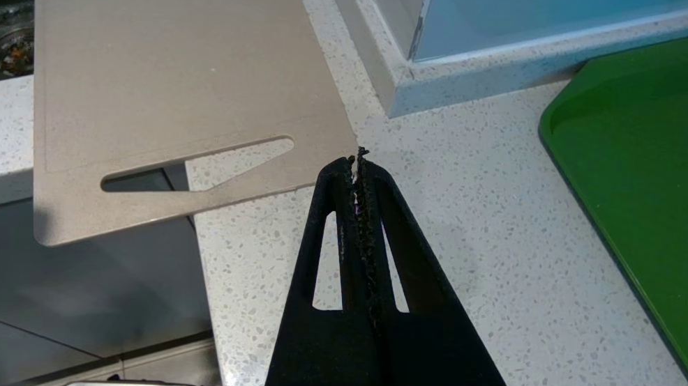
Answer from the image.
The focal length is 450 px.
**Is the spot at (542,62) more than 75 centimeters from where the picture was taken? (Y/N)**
N.

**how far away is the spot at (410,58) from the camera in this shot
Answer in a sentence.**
That's 34.4 centimeters.

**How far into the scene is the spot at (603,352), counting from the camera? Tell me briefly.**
30.6 centimeters.

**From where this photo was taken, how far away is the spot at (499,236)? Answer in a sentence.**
I'd estimate 34.0 centimeters.

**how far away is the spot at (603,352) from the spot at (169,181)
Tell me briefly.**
Approximately 33.2 centimeters.

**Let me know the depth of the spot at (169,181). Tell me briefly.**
Around 35.0 centimeters.

